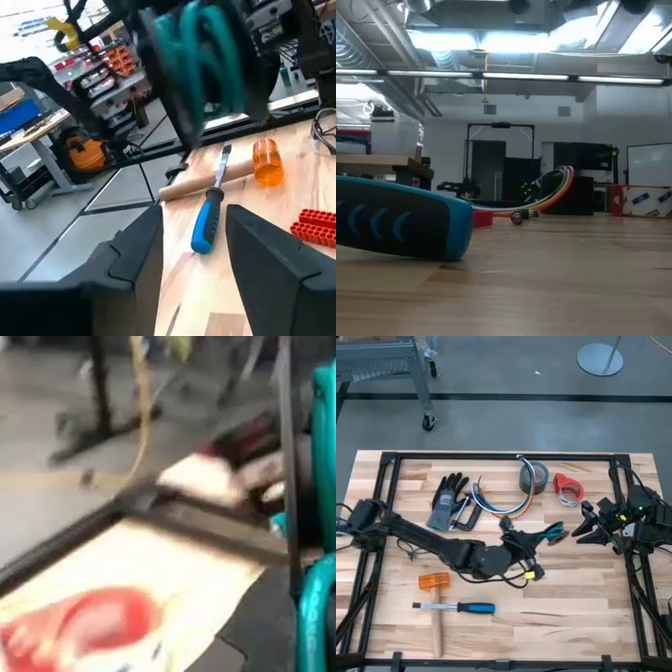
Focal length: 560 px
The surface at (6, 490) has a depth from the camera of 8.9 ft.
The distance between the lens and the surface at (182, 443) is 9.8 ft.
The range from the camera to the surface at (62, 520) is 7.8 ft.
